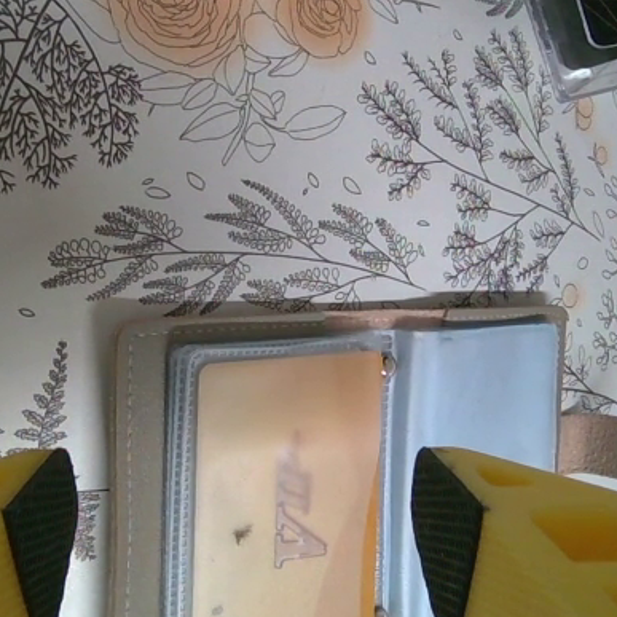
fingertips to the beige card @ column 287, row 424: 5.8 cm
